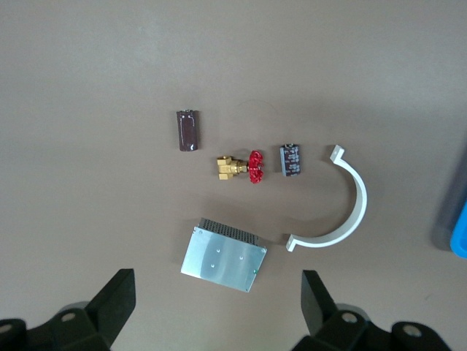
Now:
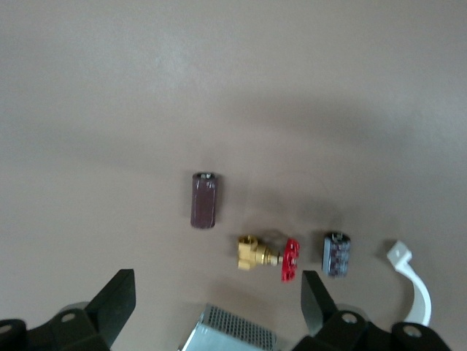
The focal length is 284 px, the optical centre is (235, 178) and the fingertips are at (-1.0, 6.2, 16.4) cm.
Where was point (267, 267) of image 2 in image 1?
[240, 174]
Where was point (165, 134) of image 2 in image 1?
[152, 85]
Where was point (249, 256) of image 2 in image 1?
[226, 168]
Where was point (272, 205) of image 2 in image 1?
[239, 129]
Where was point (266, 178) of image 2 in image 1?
[231, 109]
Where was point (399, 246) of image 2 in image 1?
[336, 148]
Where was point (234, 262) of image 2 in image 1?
[217, 180]
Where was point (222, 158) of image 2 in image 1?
[197, 98]
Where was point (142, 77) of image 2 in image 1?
[130, 44]
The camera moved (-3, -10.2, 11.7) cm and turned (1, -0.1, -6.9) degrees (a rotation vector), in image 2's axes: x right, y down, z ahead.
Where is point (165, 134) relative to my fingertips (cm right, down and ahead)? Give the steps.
Same point in image 1: (152, 85)
Lens distortion: small
With the camera's turn undone = (152, 85) rotated by (-1, 0.1, 6.9) degrees = (164, 81)
Parallax in y = 81 - 134 = -53 px
Pixels from centre = 81 - 178 = -97 px
Depth = (focal length * move down - pixels from centre * move ahead) / parallax = (284 * (-10.2) - (-97) * 11.7) / (-53) = (-2896.8 - (-1134.9)) / (-53) = -1761.9 / (-53) = 33.2 cm
Right of the camera = (x - centre x) * depth / focal length = (165 - 235) * 33.2 / 284 = -8.2 cm
Down from the camera = (y - centre y) * depth / focal length = (134 - 178) * 33.2 / 284 = -5.1 cm
From the fingertips = (right, down, depth) - fingertips = (-8.2, -5.1, 33.2) - (-1.0, 6.2, 16.4) = (-7.2, -11.3, 16.8) cm
Between the fingers? no
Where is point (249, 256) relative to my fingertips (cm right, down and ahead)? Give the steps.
Same point in image 1: (226, 168)
Lens distortion: small
With the camera's turn undone = (226, 168) rotated by (-1, 0.1, 6.9) degrees = (227, 172)
Parallax in y = 172 - 256 = -84 px
Pixels from centre = 172 - 178 = -6 px
Depth = (focal length * move down - pixels from centre * move ahead) / parallax = (284 * (-10.2) - (-6) * 11.7) / (-84) = (-2896.8 - (-70.2)) / (-84) = -2826.6 / (-84) = 33.6 cm
Right of the camera = (x - centre x) * depth / focal length = (249 - 235) * 33.6 / 284 = 1.7 cm
Down from the camera = (y - centre y) * depth / focal length = (256 - 178) * 33.6 / 284 = 9.2 cm
From the fingertips = (right, down, depth) - fingertips = (1.7, 9.2, 33.6) - (-1.0, 6.2, 16.4) = (2.7, 3.0, 17.2) cm
Between the fingers? no
